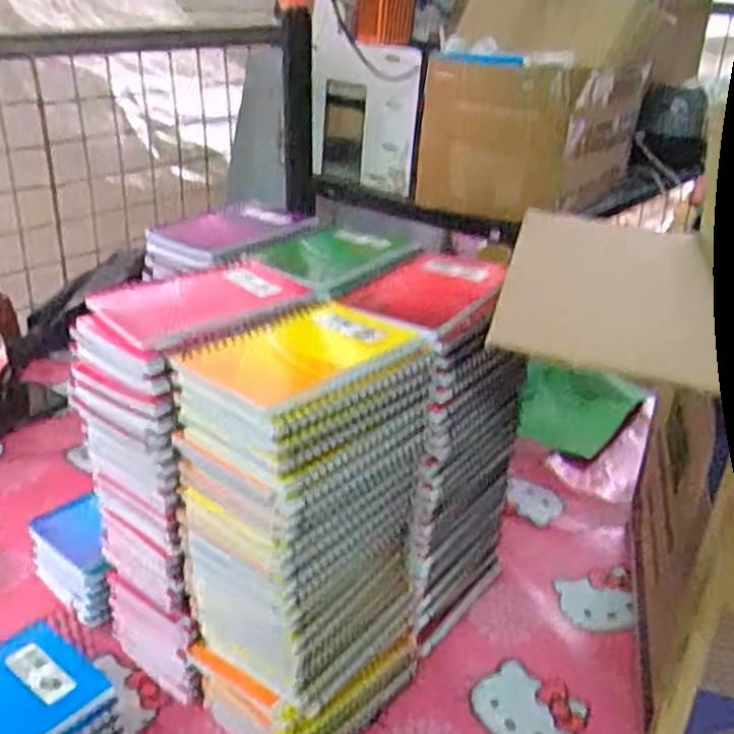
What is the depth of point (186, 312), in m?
0.526
